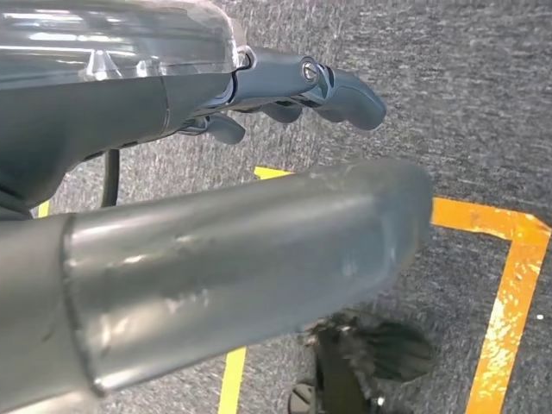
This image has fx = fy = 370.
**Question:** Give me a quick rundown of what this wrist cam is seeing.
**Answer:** The camera looks down past grey robot hand parts, including jointed fingers and a big rounded piece across the middle. Below is a speckled grey carpet with yellow and orange tape lines on it. A blurry dark object sits near the bottom, partly hidden behind the rounded piece.

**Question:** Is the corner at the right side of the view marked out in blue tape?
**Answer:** No, the tape at that corner is orange.

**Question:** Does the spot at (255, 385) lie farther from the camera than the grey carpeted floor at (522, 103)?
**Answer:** Yes

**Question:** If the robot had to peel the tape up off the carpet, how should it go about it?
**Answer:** Lift an end, then pull slowly.

